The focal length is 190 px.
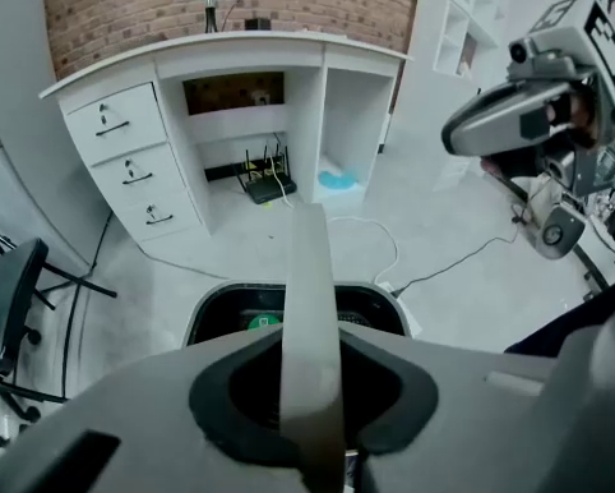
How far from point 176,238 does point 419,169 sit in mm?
1619

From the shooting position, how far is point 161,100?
376 mm

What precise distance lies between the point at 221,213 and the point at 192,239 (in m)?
0.221

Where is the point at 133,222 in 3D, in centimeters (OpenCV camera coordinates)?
(-69.8, -7.9, 61.4)

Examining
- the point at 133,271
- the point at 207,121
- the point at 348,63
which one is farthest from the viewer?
the point at 207,121

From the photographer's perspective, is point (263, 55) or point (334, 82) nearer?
point (263, 55)

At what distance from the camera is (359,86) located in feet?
2.431

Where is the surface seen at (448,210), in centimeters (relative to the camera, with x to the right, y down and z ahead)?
(93.9, -22.5, 110.0)

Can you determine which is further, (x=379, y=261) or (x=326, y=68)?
(x=379, y=261)

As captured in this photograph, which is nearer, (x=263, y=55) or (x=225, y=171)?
(x=263, y=55)

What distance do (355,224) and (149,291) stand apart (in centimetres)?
99.1

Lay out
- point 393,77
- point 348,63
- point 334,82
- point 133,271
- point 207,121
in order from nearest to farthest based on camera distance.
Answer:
point 348,63 < point 393,77 < point 133,271 < point 207,121 < point 334,82

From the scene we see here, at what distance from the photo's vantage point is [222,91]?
80.1 cm

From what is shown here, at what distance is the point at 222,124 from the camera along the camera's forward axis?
0.836 metres

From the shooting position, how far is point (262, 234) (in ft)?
2.923

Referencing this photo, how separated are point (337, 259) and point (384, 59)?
80.8 centimetres

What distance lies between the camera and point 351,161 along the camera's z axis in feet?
3.436

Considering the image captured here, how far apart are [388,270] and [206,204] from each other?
0.909 metres

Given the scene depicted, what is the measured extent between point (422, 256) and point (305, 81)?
93.5 cm

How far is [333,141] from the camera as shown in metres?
1.131

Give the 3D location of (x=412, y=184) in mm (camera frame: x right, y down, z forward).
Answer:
(769, -440, 1255)

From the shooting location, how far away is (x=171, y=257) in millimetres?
777

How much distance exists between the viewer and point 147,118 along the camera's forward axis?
388 millimetres
